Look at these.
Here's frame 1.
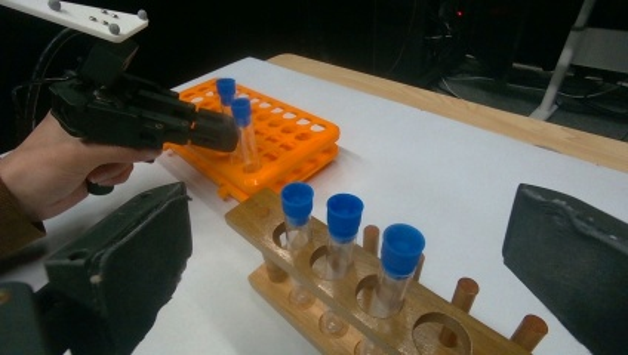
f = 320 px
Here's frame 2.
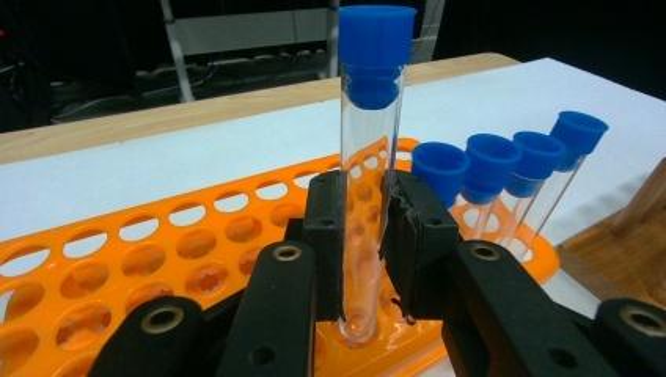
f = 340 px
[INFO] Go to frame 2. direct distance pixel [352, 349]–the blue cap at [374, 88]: 9.7 centimetres
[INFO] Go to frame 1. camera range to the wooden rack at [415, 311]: 14.4 centimetres
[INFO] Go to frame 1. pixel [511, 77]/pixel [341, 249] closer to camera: Pixel [341, 249]
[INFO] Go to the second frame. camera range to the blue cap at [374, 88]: 6.5 centimetres
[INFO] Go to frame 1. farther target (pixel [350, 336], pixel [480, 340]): Pixel [350, 336]
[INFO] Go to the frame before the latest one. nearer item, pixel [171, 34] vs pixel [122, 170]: Pixel [122, 170]
